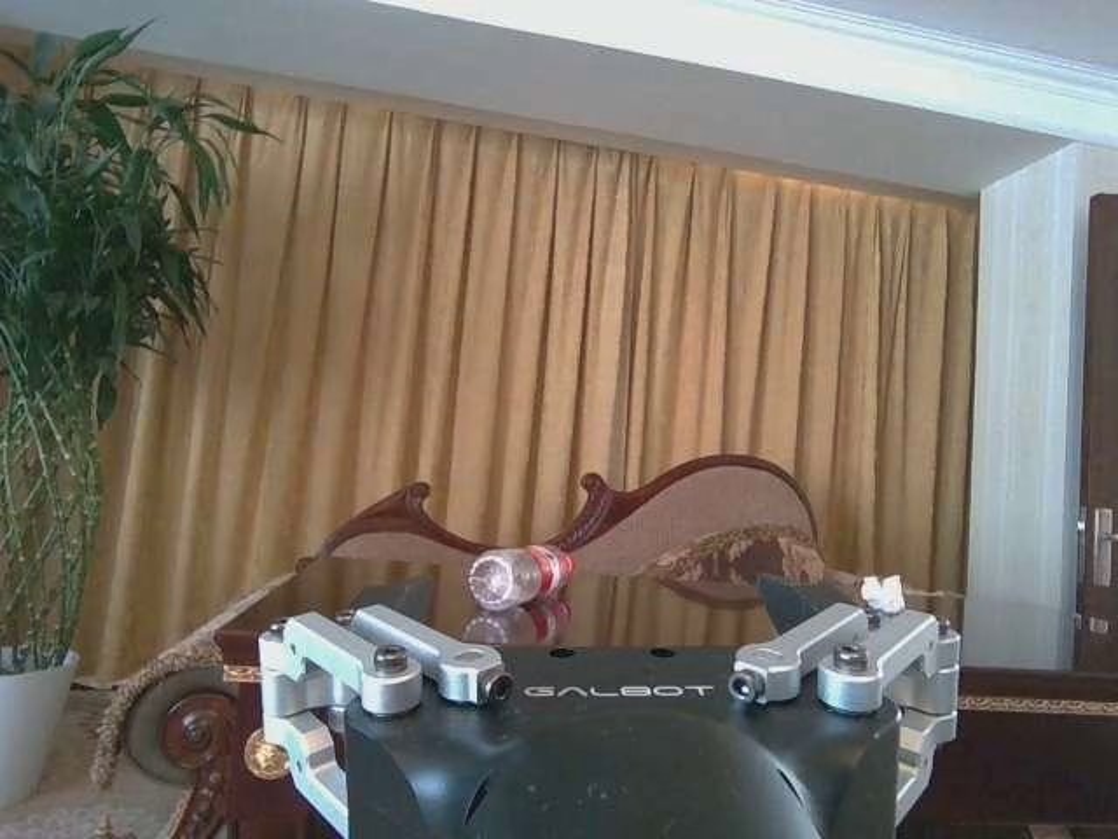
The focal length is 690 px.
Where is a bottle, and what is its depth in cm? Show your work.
Position in the image: (507, 577)
Endpoints: (514, 550), (527, 601)
Apparent size = √((527 − 514)² + (601 − 550)²) = 53 px
Actual size ≈ 5.6 cm
Distance from the camera = focal length × actual size ÷ apparent size = 690 × 5.6 ÷ 53 = 72.9 cm
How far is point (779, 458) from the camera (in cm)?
291.0
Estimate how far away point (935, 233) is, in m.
3.191
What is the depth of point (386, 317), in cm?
270.2
